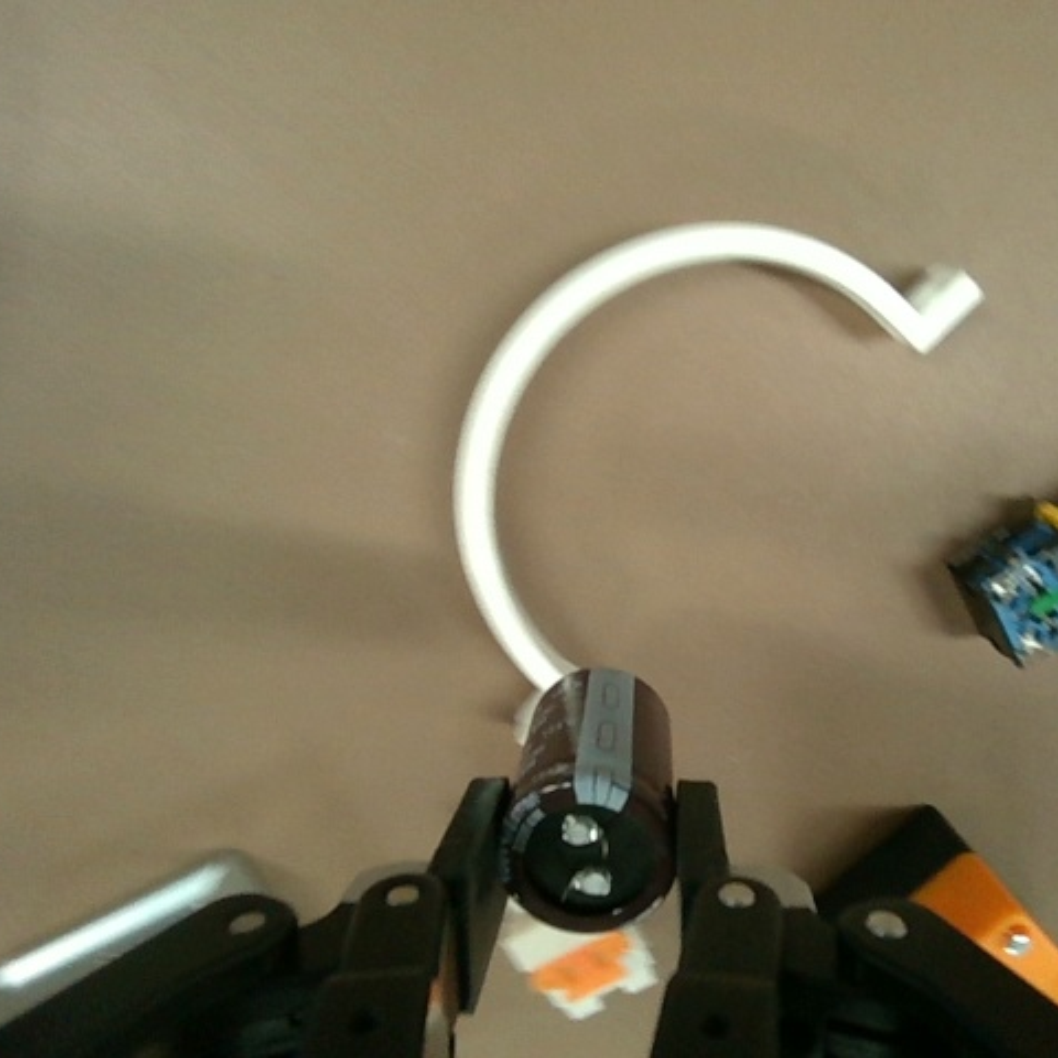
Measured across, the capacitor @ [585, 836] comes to 0.028 m.
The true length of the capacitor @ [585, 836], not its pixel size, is 0.052 m.
